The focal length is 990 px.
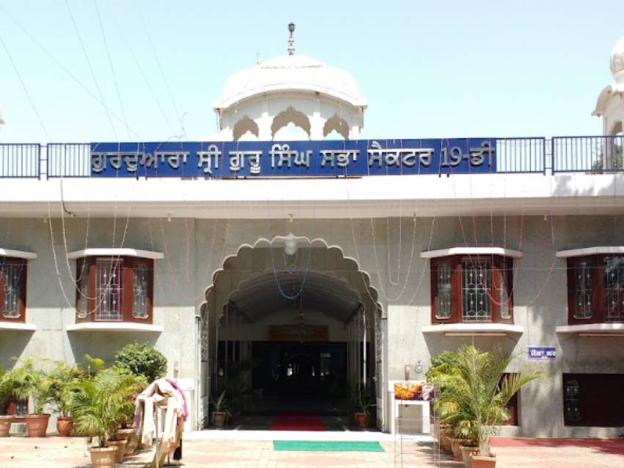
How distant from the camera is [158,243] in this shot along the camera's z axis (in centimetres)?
2340

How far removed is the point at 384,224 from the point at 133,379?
26.2 feet

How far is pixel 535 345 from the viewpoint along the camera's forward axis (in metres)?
22.6

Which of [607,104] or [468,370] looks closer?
[468,370]

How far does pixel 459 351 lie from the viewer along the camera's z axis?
70.1 ft

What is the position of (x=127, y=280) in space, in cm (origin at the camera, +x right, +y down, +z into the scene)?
(-426, 107, 2284)

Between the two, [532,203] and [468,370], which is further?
[532,203]

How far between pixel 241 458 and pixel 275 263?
9.19 meters

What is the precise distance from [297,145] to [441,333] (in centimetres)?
549

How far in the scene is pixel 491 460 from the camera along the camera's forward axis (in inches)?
633

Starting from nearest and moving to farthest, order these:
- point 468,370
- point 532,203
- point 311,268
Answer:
point 468,370 → point 532,203 → point 311,268

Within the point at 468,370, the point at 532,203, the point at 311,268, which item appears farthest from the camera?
the point at 311,268

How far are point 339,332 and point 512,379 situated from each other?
2118 centimetres

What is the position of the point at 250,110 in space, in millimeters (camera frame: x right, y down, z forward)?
(-1645, -3319, 26433)

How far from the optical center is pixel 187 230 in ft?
77.1

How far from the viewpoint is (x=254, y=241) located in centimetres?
2349

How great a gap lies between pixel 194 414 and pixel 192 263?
3547mm

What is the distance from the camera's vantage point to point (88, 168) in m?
23.0

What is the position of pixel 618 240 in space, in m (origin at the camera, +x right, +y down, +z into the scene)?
(7.04, 0.16, 22.61)

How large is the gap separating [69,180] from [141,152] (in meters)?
1.76

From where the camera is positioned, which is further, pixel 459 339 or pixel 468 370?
pixel 459 339

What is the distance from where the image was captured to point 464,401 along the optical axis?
17.4m

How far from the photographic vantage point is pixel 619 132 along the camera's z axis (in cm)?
2525
